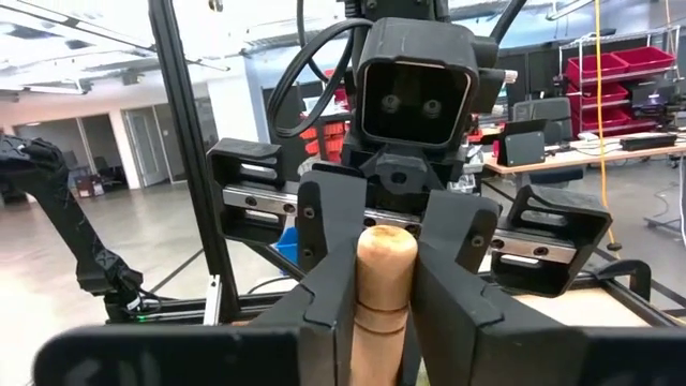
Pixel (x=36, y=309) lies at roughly 2.906 metres from the camera.
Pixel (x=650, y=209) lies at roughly 3.044 metres from the camera.
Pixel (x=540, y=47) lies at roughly 4.419 metres from the camera.
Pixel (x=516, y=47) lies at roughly 4.552 metres from the camera.
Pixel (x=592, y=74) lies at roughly 3.993 metres from the camera.
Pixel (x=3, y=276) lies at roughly 3.735 metres from the camera.
